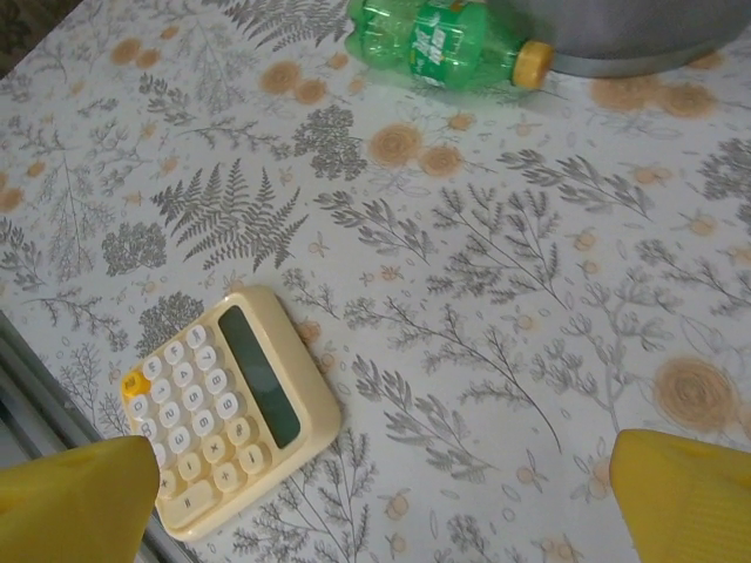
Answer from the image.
### If a scanner read the photo column by column starting from the left, which would it reach first: the green bottle at [452, 43] or the calculator at [232, 405]?
the calculator

### Were the green bottle at [452, 43] moved across to the gripper's other side, would it appear right of the gripper in the image?
no

